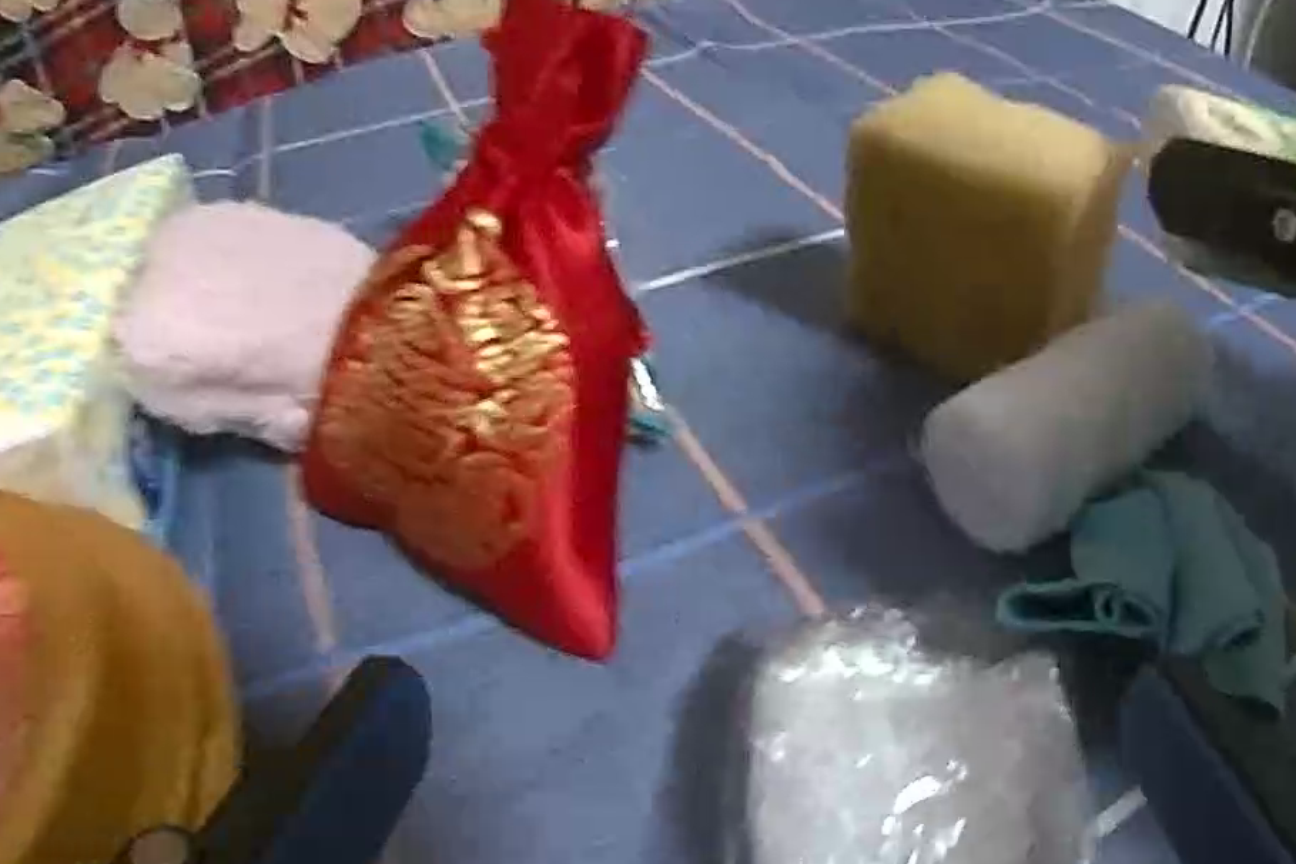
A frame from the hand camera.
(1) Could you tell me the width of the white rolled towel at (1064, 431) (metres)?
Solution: 0.032
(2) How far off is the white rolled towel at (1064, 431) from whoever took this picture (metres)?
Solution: 0.163
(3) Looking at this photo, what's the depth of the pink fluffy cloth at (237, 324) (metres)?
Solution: 0.163
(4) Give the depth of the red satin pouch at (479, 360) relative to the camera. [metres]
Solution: 0.139
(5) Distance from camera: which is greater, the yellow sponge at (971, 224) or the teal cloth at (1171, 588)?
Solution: yellow sponge
